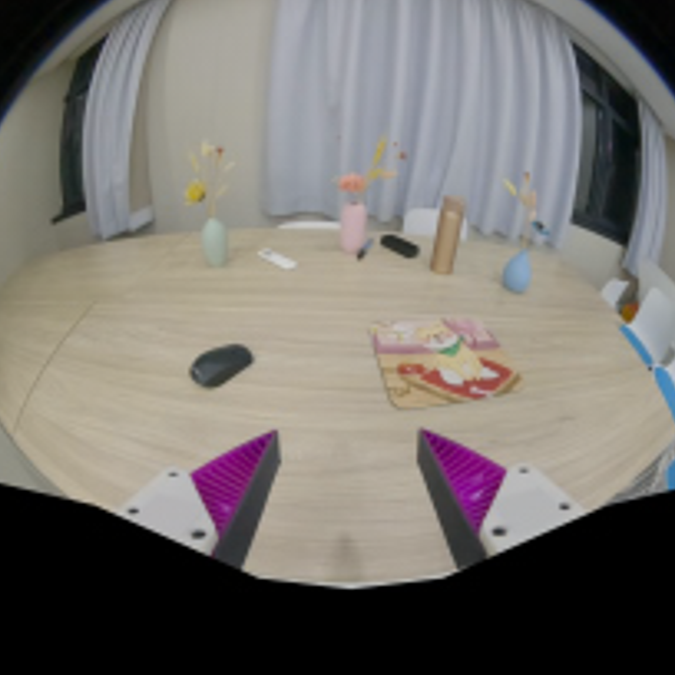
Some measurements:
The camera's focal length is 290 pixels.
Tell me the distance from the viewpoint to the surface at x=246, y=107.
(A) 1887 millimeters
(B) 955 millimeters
(B) 955 millimeters
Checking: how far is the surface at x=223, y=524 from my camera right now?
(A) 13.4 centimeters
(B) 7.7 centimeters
(B) 7.7 centimeters
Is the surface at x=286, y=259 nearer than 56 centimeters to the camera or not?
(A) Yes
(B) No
(B) No
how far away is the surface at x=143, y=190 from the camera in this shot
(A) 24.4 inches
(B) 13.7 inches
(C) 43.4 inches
(C) 43.4 inches
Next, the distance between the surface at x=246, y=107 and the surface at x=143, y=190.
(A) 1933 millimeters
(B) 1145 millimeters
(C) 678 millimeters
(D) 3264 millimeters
(C) 678 millimeters
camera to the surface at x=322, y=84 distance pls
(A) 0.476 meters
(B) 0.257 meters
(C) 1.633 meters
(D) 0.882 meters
(D) 0.882 meters
